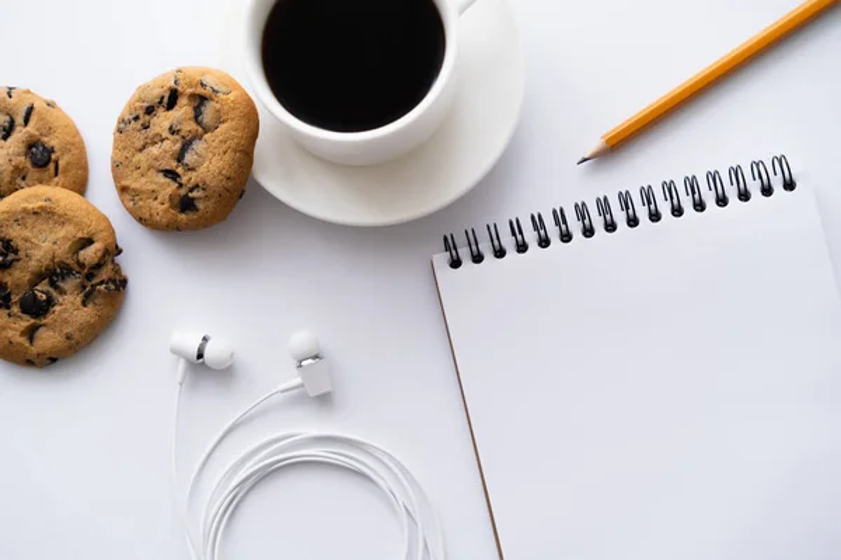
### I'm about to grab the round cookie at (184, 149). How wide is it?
6.1 centimetres.

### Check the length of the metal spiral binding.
13.1 centimetres.

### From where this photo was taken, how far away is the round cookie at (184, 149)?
43.5 centimetres.

